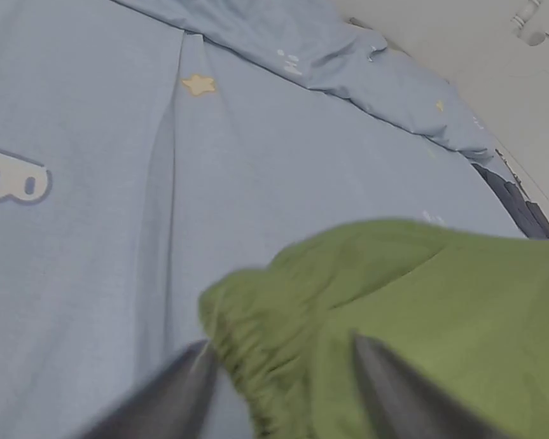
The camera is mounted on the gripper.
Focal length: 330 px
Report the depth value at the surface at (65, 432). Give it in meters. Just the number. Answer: 0.098
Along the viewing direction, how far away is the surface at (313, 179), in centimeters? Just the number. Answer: 28.4
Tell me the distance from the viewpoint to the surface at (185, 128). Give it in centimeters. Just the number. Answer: 23.5
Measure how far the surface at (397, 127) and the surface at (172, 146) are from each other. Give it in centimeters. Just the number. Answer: 44.4
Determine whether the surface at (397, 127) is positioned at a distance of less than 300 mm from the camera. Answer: no
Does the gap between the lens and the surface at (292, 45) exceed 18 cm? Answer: yes
